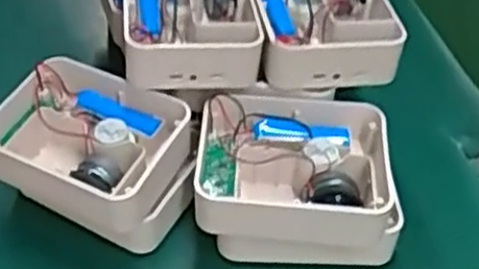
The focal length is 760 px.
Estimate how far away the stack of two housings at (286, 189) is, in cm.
55.0
